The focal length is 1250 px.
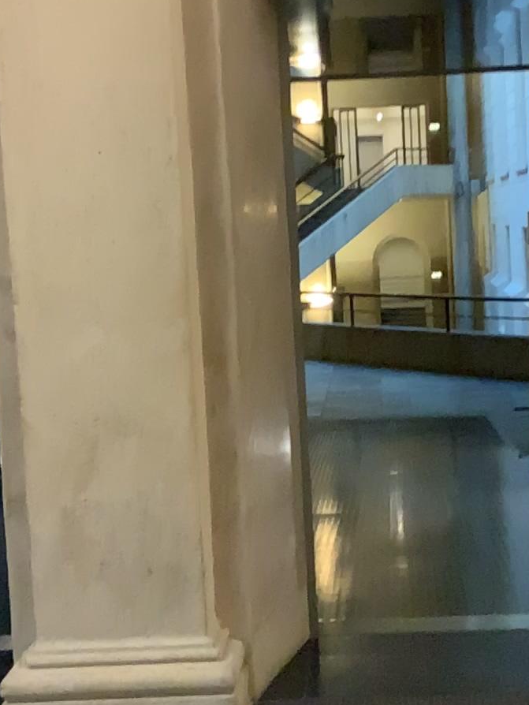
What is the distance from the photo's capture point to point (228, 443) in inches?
161

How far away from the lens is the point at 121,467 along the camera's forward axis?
3908mm

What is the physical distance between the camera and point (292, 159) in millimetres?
4505

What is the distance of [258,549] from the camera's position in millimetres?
4290

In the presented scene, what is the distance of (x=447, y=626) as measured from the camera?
4.72 metres

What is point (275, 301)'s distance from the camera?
4441 millimetres

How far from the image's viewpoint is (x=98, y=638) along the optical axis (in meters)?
3.95

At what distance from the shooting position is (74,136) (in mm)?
3794

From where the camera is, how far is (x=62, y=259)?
3.85 meters
